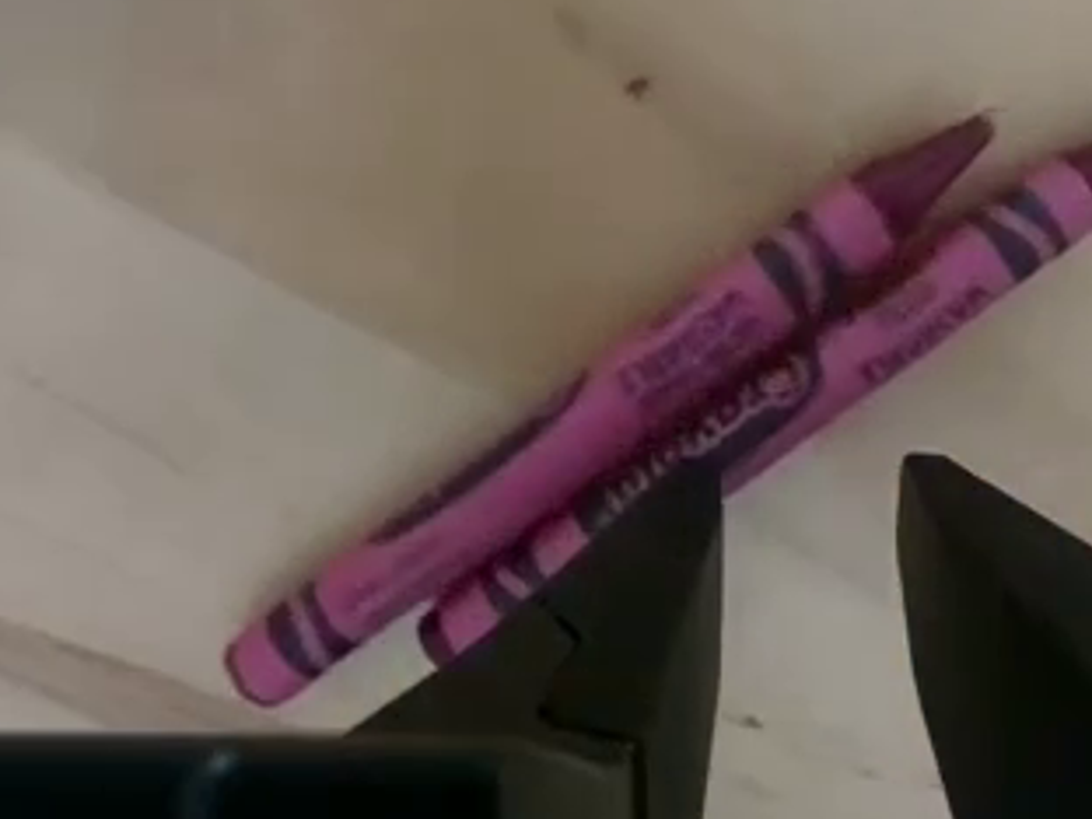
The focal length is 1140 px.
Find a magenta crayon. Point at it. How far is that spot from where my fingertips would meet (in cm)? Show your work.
Where the fingertips would meet: pixel (821, 494), depth ≈ 10.9 cm
Magenta crayon: pixel (778, 288), depth ≈ 10.8 cm
Ahead = object depth - fingertip depth = 10.8 - 10.9 = -0.1 cm
Right of the fingertips ≈ -0.4 cm
Down from the fingertips ≈ -2.0 cm
Distance = sqrt(ahead^2 + right^2 + down^2) = sqrt((-0.1)^2 + (-0.4)^2 + (-2.0)^2) = 2.0 cm
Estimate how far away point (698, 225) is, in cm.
11.3
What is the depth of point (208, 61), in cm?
10.2
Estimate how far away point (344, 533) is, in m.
0.117
